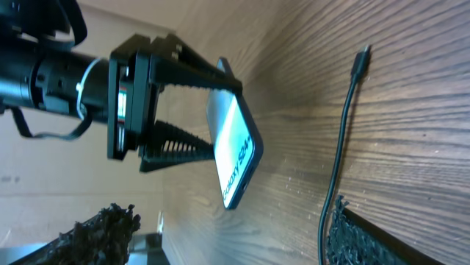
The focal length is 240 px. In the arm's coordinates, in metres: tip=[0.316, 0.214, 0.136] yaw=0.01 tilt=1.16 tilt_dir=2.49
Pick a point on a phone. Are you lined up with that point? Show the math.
Phone: pixel (236, 137)
Spot straight below the gripper: (419, 199)
Error right in the image ≈ -0.077 m
Error up in the image ≈ 0.046 m
Image right, in the arm's axes = (cos(yaw), sin(yaw)) = (cos(0.01), sin(0.01)) = (1.000, 0.010)
Image up, in the arm's axes = (-sin(yaw), cos(yaw)) = (-0.010, 1.000)
Move = error right × image right + error up × image up = -0.077 × (1.000, 0.010) + 0.046 × (-0.010, 1.000) = (-0.077, 0.045) m
New position = tip + move = (0.316, 0.214) + (-0.077, 0.045) = (0.239, 0.259) m
Distance to move = √((-0.077)² + 0.045²) = 0.089 m
Lined up (within 0.02 m)? 0.089 ≥ 0.02, so no
